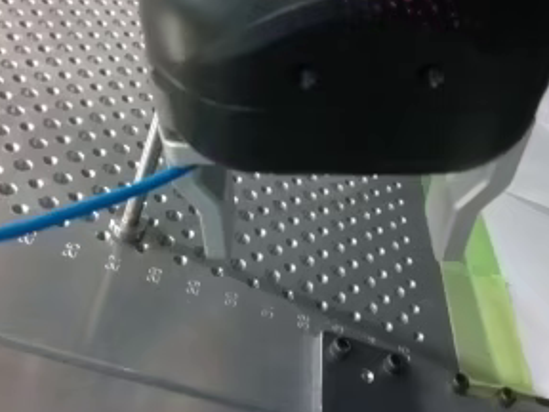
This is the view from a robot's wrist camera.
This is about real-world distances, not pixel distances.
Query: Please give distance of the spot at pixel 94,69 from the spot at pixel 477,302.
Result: 11.5 inches
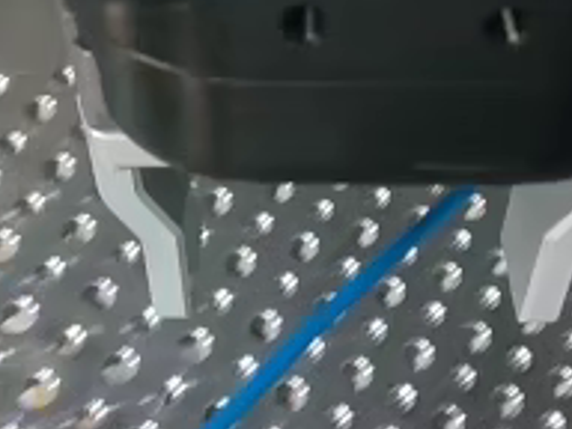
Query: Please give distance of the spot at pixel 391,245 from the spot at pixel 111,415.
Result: 3.7 inches
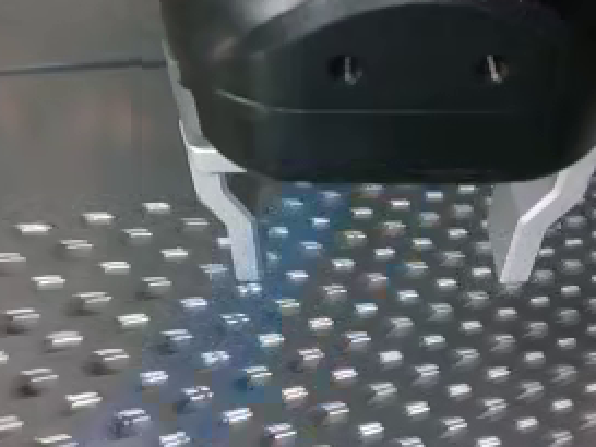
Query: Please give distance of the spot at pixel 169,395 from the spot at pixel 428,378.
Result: 3.6 inches
